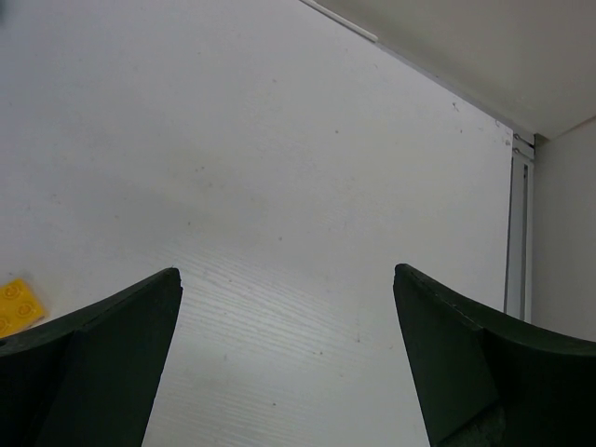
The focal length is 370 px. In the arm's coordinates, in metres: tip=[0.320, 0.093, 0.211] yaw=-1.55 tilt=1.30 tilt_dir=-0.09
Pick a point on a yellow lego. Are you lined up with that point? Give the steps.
Yellow lego: at (21, 309)
Going straight down, the gripper lands at: (217, 332)
Offset right in the picture ≈ -0.139 m
Offset up in the picture ≈ 0.007 m
Picture right, in the arm's axes = (cos(yaw), sin(yaw)) = (cos(-1.55), sin(-1.55)) = (0.021, -1.000)
Picture up, in the arm's axes = (-sin(yaw), cos(yaw)) = (1.000, 0.021)
Move = offset right * picture right + offset up * picture up = -0.139 * (0.021, -1.000) + 0.007 * (1.000, 0.021) = (0.004, 0.139) m
Goal = tip + move = (0.320, 0.093) + (0.004, 0.139) = (0.324, 0.232) m
Length of the move = sqrt(0.004^2 + 0.139^2) = 0.139 m
Lined up (within 0.02 m)? 0.139 >= 0.02, so no
